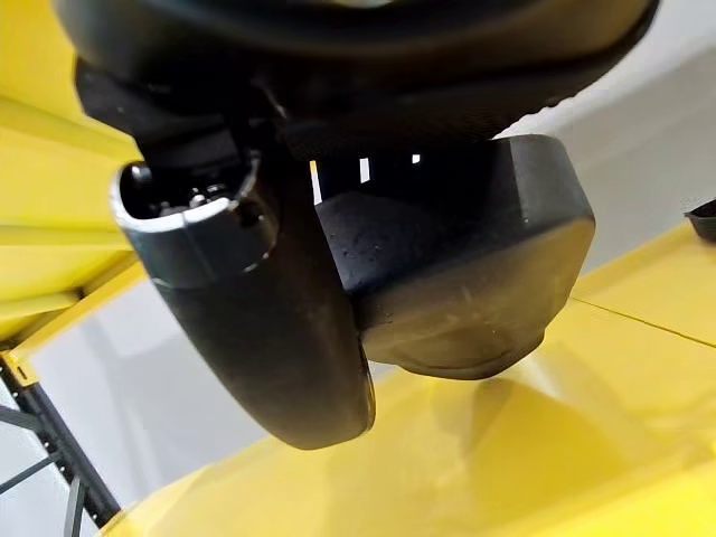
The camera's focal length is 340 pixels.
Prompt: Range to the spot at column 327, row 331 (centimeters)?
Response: 7.5 cm

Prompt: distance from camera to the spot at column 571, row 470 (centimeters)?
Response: 10.3 cm

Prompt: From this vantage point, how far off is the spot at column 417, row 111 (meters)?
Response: 0.056 m

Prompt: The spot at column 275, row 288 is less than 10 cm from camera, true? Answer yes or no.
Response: Yes

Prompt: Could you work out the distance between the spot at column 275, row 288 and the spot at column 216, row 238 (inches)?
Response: 0.5 in

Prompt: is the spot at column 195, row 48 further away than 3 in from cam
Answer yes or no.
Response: No

